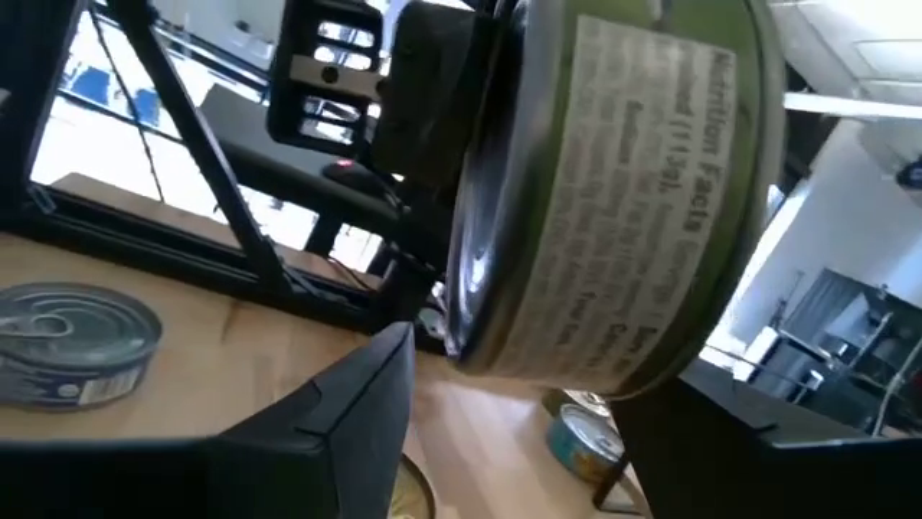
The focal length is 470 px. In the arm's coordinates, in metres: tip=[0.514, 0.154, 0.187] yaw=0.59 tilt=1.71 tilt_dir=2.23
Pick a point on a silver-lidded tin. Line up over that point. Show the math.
Silver-lidded tin: pixel (81, 332)
Where the gripper would land: below the image
Gap right in the image ≈ -0.187 m
Gap up in the image ≈ 0.153 m
Image right, in the arm's axes = (cos(yaw), sin(yaw)) = (cos(0.59), sin(0.59)) = (0.831, 0.556)
Image up, in the arm's axes = (-sin(yaw), cos(yaw)) = (-0.556, 0.831)
Move = gap right * image right + gap up * image up = -0.187 * (0.831, 0.556) + 0.153 * (-0.556, 0.831) = (-0.240, 0.023) m
Target = tip + move = (0.514, 0.154) + (-0.240, 0.023) = (0.274, 0.177) m
Length of the move = sqrt((-0.240)^2 + 0.023^2) = 0.241 m
Lined up already (within 0.02 m)? 0.241 >= 0.02, so no
